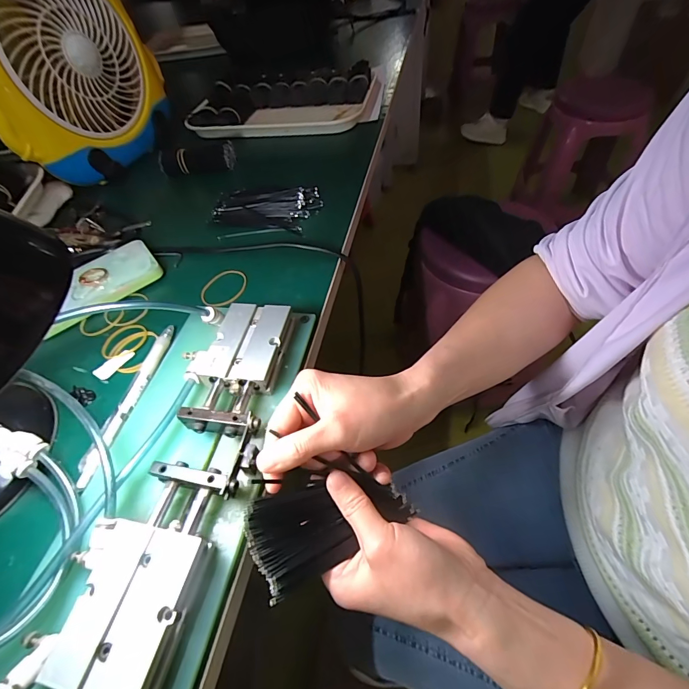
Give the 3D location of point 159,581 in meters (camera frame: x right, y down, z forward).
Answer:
(-0.098, 0.126, 0.200)

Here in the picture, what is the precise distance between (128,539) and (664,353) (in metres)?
0.316

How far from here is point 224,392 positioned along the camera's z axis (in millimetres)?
285

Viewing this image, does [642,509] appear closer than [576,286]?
Yes

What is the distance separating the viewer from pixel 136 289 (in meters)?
0.391

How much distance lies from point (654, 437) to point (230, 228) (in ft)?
1.415

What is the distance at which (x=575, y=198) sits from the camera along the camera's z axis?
148.4cm

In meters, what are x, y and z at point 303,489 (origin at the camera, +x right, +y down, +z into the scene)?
(-0.025, 0.089, 0.233)

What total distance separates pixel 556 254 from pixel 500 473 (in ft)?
0.857

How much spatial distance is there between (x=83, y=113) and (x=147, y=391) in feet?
1.434

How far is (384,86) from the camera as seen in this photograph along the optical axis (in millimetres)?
687

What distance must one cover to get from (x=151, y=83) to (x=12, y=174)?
0.823 ft

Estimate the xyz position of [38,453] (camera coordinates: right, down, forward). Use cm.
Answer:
(-20.4, 7.2, 25.1)

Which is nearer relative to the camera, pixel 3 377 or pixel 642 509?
pixel 3 377

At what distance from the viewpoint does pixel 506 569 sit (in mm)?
450

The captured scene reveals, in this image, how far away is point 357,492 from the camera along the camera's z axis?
236mm

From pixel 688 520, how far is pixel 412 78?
1.560 meters

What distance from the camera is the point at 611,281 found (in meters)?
0.277

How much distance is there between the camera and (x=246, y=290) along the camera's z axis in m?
0.379

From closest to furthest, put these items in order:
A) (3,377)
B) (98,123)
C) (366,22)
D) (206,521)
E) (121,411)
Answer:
(3,377) < (206,521) < (121,411) < (98,123) < (366,22)

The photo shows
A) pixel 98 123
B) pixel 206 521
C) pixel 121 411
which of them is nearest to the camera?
pixel 206 521

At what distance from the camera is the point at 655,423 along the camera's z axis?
0.218m
